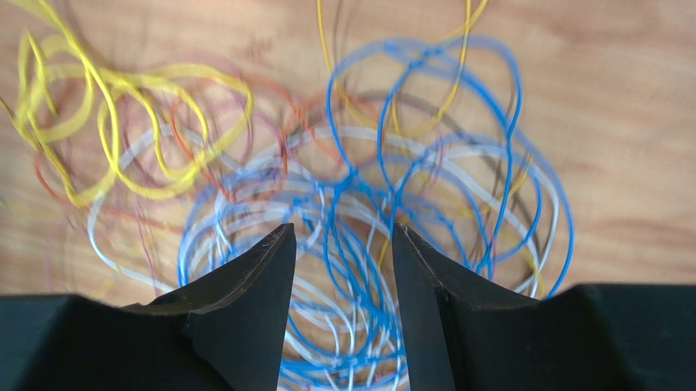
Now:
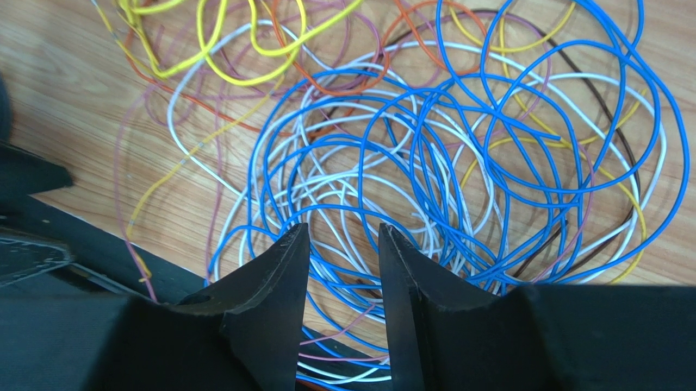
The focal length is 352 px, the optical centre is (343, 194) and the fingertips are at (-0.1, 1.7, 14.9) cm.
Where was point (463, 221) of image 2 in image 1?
[384, 296]
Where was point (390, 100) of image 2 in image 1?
[299, 195]
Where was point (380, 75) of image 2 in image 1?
[284, 175]
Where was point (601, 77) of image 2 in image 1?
[493, 148]
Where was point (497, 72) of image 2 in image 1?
[396, 153]
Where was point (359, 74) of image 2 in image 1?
[264, 176]
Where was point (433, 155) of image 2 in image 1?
[347, 240]
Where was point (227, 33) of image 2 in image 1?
[135, 145]
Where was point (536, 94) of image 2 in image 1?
[434, 170]
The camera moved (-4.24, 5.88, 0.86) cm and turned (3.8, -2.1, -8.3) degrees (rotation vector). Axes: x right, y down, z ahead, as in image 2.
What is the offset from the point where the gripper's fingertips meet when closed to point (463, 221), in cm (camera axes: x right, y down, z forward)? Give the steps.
Match in image 1: (384, 296)
Lens distortion: small
With the camera's turn undone = (384, 296) rotated by (-3.8, 2.1, 8.3) degrees = (381, 328)
Disparity in y = 328 − 221 = 107 px
Pixels from centre = 328 − 194 = 134 px
Depth = (focal length × move down − pixels from centre × move ahead) / disparity = (352 × 5.88 − 134 × 0.86) / 107 = (2069.76 − 115.24) / 107 = 1954.52 / 107 = 18.3 cm
Right of the camera = (x − centre x) × depth / focal length = (463 − 343) × 18.3 / 352 = 6.2 cm
Down from the camera = (y − centre y) × depth / focal length = (221 − 194) × 18.3 / 352 = 1.4 cm
Offset = (right, down, depth) − fingertips = (6.2, 1.4, 18.3) − (-0.1, 1.7, 14.9) = (6.3, -0.3, 3.4) cm
Between the fingers? no
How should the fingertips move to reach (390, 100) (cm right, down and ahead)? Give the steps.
Match in image 1: (299, 195)
Lens distortion: small
With the camera's turn undone = (299, 195) rotated by (-3.8, 2.1, 8.3) degrees = (311, 213)
Disparity in y = 213 − 100 = 113 px
Pixels from centre = 213 − 194 = 19 px
Depth = (focal length × move down − pixels from centre × move ahead) / disparity = (352 × 5.88 − 19 × 0.86) / 113 = (2069.76 − 16.34) / 113 = 2053.42 / 113 = 18.2 cm
Right of the camera = (x − centre x) × depth / focal length = (390 − 343) × 18.2 / 352 = 2.4 cm
Down from the camera = (y − centre y) × depth / focal length = (100 − 194) × 18.2 / 352 = -4.9 cm
Offset = (right, down, depth) − fingertips = (2.4, -4.9, 18.2) − (-0.1, 1.7, 14.9) = (2.5, -6.6, 3.3) cm
Between the fingers? no
